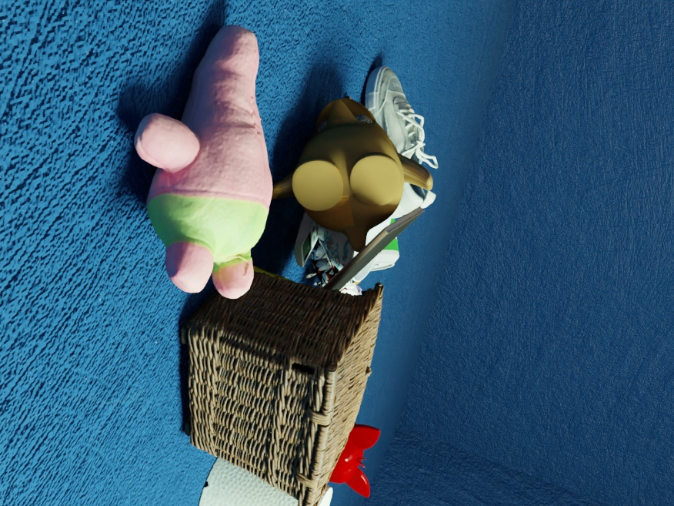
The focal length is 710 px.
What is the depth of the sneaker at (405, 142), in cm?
109.5
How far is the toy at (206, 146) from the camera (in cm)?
60.4
